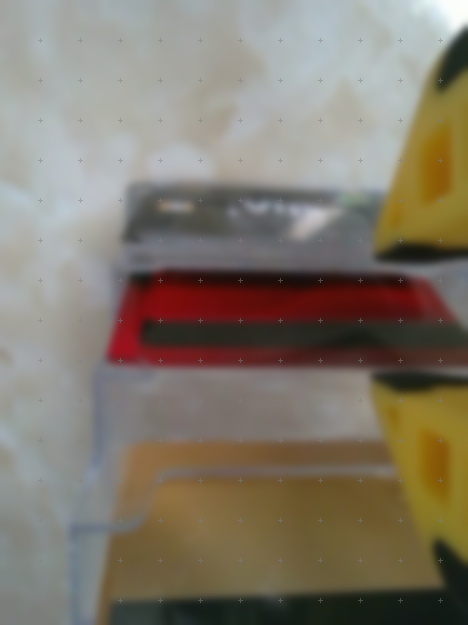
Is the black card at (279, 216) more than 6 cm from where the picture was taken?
Yep.

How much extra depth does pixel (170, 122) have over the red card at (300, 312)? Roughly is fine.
5 cm.

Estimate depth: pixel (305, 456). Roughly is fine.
11 cm.

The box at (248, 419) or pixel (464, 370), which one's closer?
Pixel (464, 370).

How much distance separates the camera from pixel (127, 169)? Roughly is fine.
16 cm.

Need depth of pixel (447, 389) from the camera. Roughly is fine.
8 cm.

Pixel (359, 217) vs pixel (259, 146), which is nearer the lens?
Pixel (359, 217).

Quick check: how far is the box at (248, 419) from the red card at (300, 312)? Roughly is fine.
8 cm.

